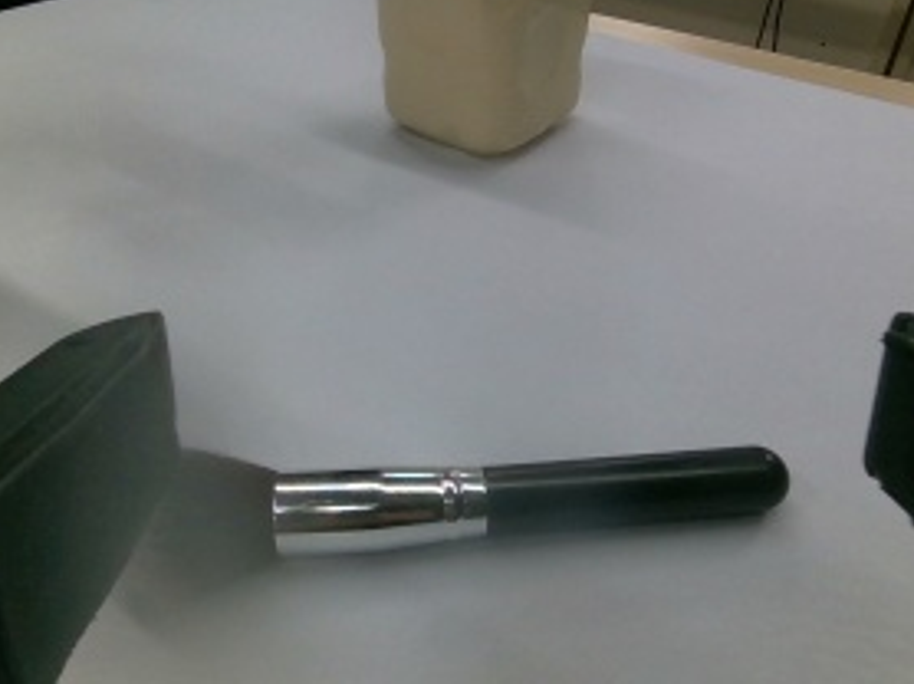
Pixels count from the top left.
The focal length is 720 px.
check: width of the silver ferrule @ 353,511 < 4.3 centimetres?
Answer: yes
What's the physical length of the silver ferrule @ 353,511? Round it. Write numbers in words.
Answer: five centimetres
Give me a length estimate for the dark handle. Round it. Write numbers in words.
Answer: seven centimetres
